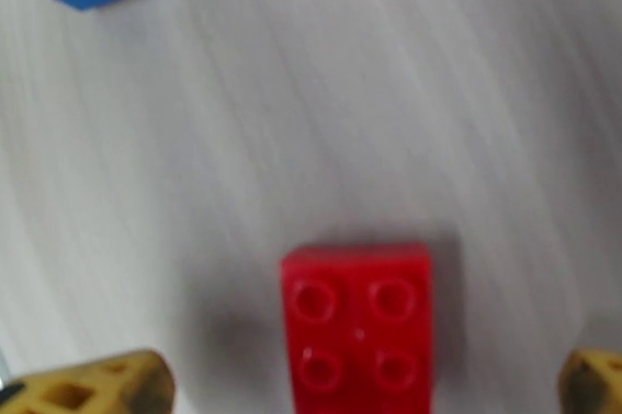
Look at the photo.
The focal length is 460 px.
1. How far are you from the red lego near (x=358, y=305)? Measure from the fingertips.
approx 1.9 cm
